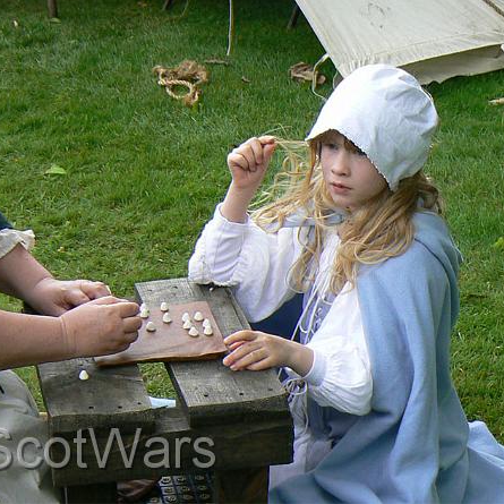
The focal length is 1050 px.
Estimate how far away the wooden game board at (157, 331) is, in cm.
243.4
